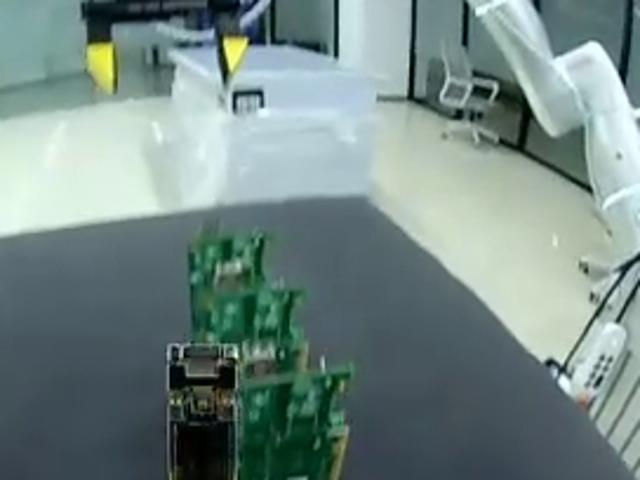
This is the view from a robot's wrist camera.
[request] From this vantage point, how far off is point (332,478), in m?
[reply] The depth is 0.269 metres.
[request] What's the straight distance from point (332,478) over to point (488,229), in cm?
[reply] I'd say 293.6 centimetres.
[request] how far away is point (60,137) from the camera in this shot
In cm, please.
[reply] Depth: 409.6 centimetres.
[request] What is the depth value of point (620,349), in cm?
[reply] It's roughly 67.0 centimetres from the lens.
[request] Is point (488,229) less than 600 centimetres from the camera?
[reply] yes
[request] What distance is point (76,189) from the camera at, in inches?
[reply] About 118.0 inches.
